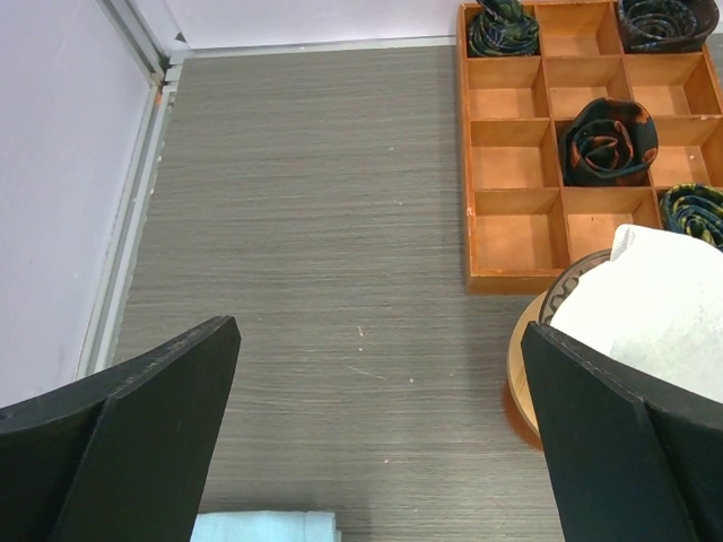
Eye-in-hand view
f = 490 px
Pixel [677, 351] is how far from the camera, in cm? Answer: Its depth is about 22.0 cm.
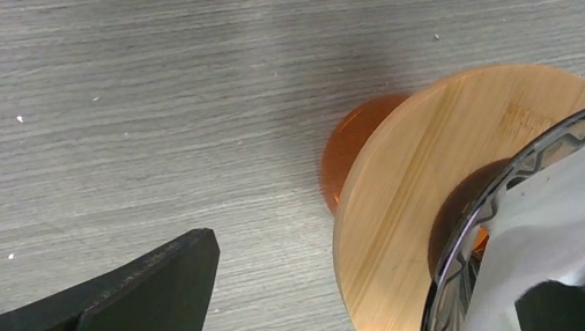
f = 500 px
Pixel [29, 257] is how far from the camera, in cm? Answer: Its depth is about 28.5 cm.
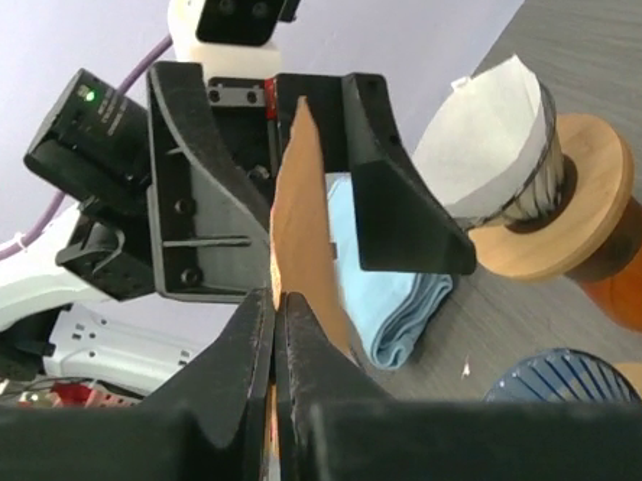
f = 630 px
Pixel [609, 390] is how far from the camera, in cm? Answer: Its depth is about 26.5 cm.
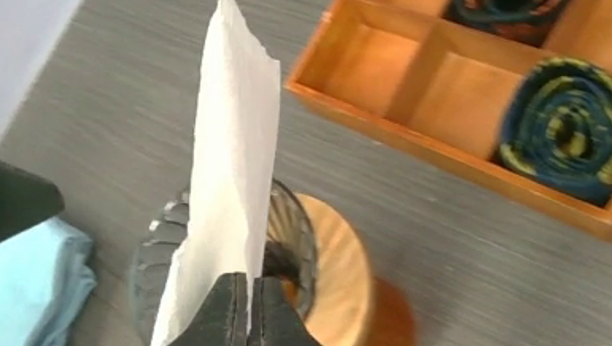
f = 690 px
Pixel [549, 151] is how far from the camera, in cm? Answer: Its depth is about 45.1 cm.
